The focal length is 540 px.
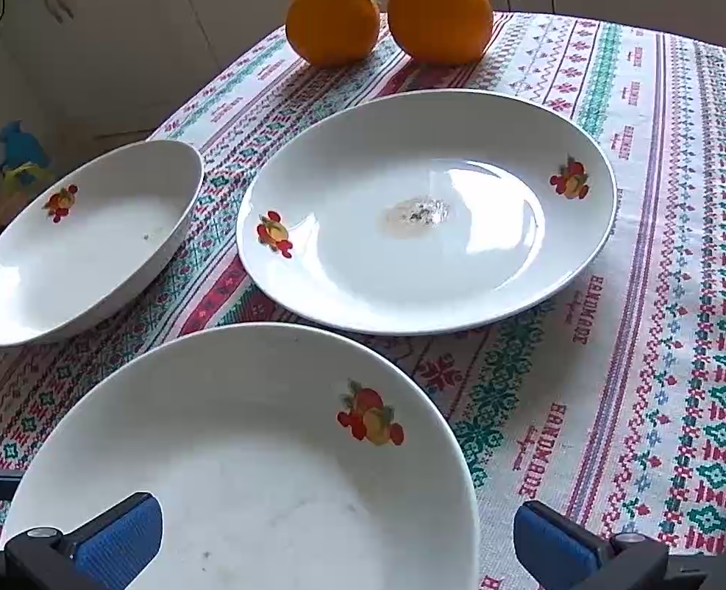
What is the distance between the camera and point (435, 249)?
0.882 feet

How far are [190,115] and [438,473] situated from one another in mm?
400

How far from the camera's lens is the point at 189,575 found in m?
0.180

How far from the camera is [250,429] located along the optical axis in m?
0.213

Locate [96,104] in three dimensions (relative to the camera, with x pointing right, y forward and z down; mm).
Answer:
(-865, 1596, -662)

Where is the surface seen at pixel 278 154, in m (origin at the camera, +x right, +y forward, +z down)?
(-0.047, 0.300, -0.080)

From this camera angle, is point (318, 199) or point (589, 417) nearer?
point (589, 417)

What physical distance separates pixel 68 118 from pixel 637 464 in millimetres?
2040

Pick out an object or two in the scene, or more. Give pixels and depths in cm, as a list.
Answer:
- side plate (87,239): 35.6 cm

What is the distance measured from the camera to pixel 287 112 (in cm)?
40.8

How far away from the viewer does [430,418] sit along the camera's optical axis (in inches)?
6.74

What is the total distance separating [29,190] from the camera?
1182 mm

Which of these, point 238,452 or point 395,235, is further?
point 395,235

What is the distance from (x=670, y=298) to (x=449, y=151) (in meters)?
0.151

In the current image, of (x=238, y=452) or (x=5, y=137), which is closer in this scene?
(x=238, y=452)

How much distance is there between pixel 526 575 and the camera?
15.8 centimetres

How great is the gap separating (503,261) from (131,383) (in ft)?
0.578

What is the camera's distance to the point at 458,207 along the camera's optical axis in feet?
0.941
